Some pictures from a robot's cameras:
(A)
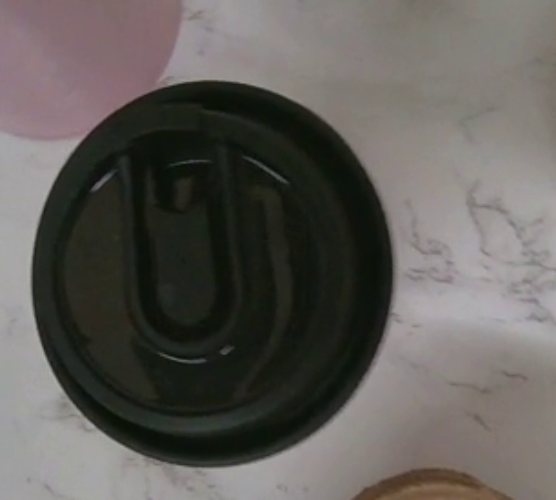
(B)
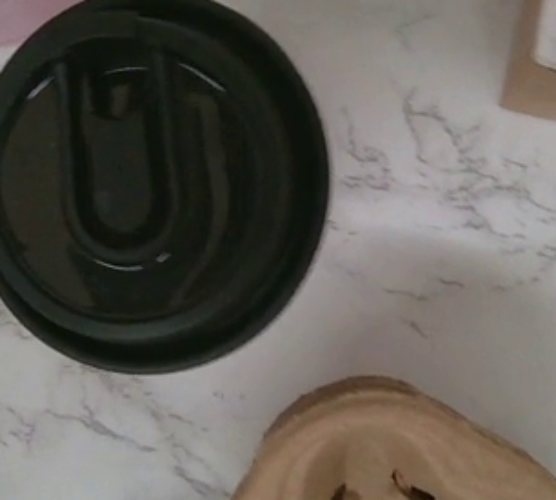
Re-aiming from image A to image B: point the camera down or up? Down
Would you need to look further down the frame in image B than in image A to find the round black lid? No
